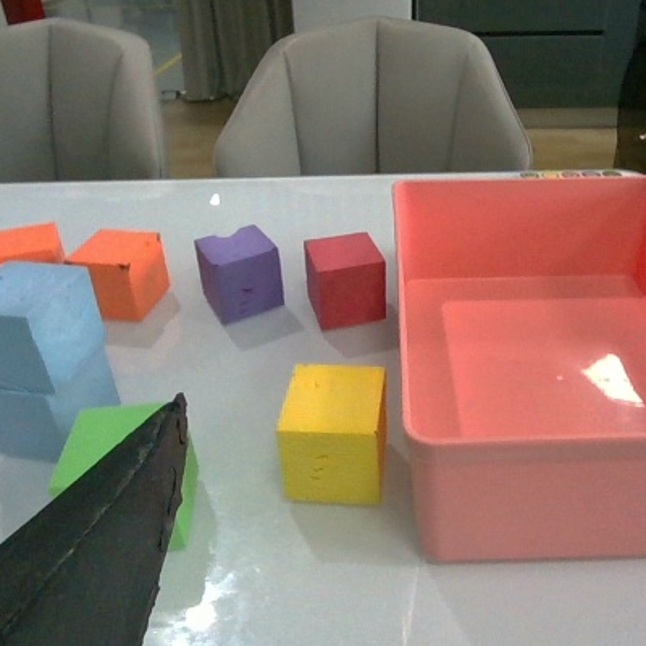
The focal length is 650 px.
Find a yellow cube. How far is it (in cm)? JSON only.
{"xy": [333, 411], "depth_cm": 38.8}
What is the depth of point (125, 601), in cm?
8.0
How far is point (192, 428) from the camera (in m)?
0.468
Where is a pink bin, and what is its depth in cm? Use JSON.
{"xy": [580, 323], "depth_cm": 56.4}
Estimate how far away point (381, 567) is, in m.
0.369
